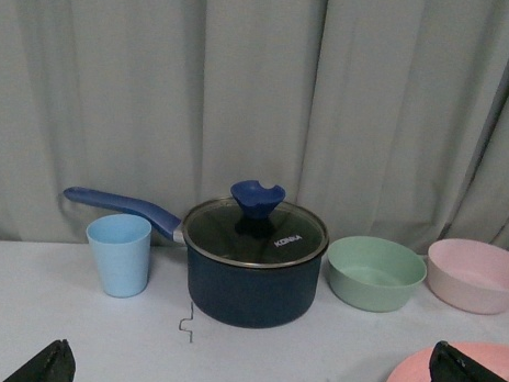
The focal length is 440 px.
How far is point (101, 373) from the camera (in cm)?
43.8
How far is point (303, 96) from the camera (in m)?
0.503
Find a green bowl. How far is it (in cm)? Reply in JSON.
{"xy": [376, 273], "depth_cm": 59.2}
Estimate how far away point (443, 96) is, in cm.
51.2
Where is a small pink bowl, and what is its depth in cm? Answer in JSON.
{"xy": [467, 287], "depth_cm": 51.4}
